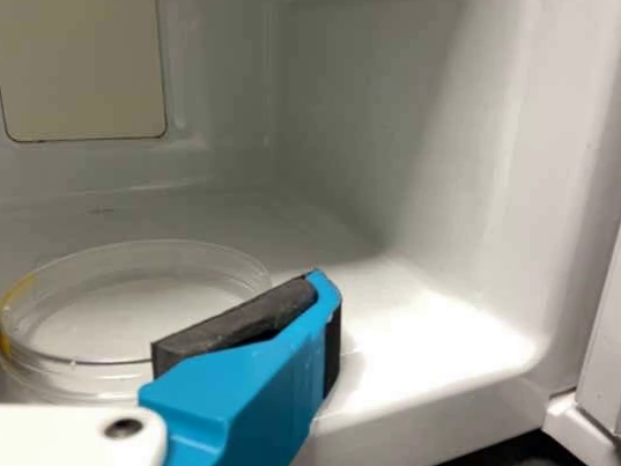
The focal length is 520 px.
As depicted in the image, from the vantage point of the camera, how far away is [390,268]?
27.3 cm

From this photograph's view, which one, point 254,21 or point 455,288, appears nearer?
point 455,288

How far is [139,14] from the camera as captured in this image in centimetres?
35.6

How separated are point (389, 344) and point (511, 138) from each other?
0.09 meters

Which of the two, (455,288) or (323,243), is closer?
(455,288)

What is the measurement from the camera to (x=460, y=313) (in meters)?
0.23

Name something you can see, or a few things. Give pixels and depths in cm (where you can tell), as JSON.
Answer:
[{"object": "incubator", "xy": [448, 138], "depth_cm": 23.3}, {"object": "petri dish", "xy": [118, 317]}]

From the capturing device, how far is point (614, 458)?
0.612 feet

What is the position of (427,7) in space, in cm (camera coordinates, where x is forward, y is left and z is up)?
(23.7, -5.2, 10.1)

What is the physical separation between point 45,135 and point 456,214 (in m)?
0.28

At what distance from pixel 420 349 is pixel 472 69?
11.3 cm

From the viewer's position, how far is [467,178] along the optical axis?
0.22 m

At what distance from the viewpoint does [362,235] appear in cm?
31.4

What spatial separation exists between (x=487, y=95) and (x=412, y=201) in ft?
0.24

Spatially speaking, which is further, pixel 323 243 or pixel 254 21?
pixel 254 21

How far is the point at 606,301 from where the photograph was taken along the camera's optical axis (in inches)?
7.11

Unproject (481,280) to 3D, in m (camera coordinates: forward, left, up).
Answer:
(0.222, -0.072, -0.020)

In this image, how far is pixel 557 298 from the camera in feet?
0.62
